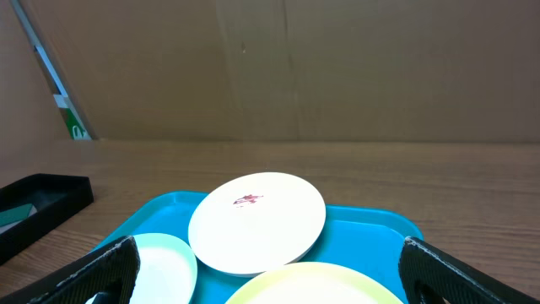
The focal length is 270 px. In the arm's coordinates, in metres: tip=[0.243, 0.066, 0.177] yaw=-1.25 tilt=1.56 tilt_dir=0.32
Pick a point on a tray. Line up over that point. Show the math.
Tray: pixel (370, 227)
Going straight down, the gripper lands: below the image
Error right in the image: about 0.112 m
Error up in the image: about 0.213 m
Image right, in the arm's axes = (cos(yaw), sin(yaw)) = (cos(-1.25), sin(-1.25)) = (0.315, -0.949)
Image up, in the arm's axes = (-sin(yaw), cos(yaw)) = (0.949, 0.315)
Move = error right * image right + error up * image up = 0.112 * (0.315, -0.949) + 0.213 * (0.949, 0.315) = (0.237, -0.039) m
Target = tip + move = (0.243, 0.066) + (0.237, -0.039) = (0.480, 0.027) m
Distance to move = sqrt(0.237^2 + (-0.039)^2) = 0.240 m
Lined up before moving (within 0.02 m)? 0.240 >= 0.02, so no
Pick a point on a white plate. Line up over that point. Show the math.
White plate: pixel (256, 221)
Going straight down, the gripper lands: below the image
Error right in the image: about -0.041 m
Error up in the image: about 0.244 m
Image right, in the arm's axes = (cos(yaw), sin(yaw)) = (cos(-1.25), sin(-1.25)) = (0.315, -0.949)
Image up, in the arm's axes = (-sin(yaw), cos(yaw)) = (0.949, 0.315)
Move = error right * image right + error up * image up = -0.041 * (0.315, -0.949) + 0.244 * (0.949, 0.315) = (0.219, 0.116) m
Target = tip + move = (0.243, 0.066) + (0.219, 0.116) = (0.462, 0.182) m
Distance to move = sqrt(0.219^2 + 0.116^2) = 0.248 m
Lined up before moving (within 0.02 m)? 0.248 >= 0.02, so no
